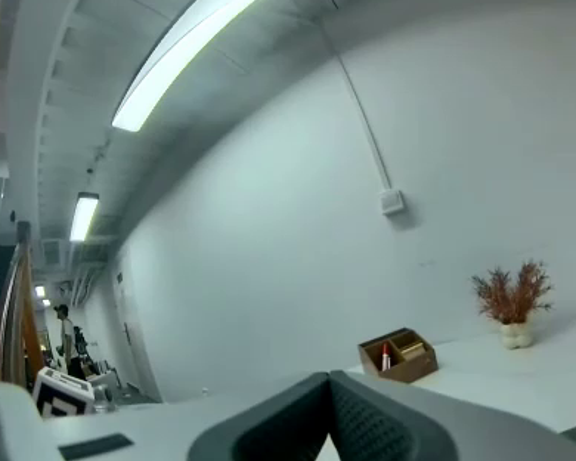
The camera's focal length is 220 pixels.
Measure the straight-line distance from the spot at [358, 367] to the spot at [296, 89].
(A) 2.22m (B) 0.60m (C) 0.93m (D) 1.44m
(D) 1.44m
Tell me by how much the spot at [220, 305] is farther from the camera than the spot at [256, 309].
(A) 0.21m (B) 0.39m (C) 0.11m
(A) 0.21m
i need the depth for the spot at [285, 73]
(A) 1.26m (B) 0.67m
(A) 1.26m
Could you work out the distance between the spot at [220, 305] and the spot at [256, 309]?
(A) 0.35m (B) 0.15m (C) 0.53m (D) 0.23m
(A) 0.35m
What distance separates the spot at [291, 257] from the camera?
(A) 0.28m (B) 0.14m (C) 1.11m (D) 0.56m
(C) 1.11m
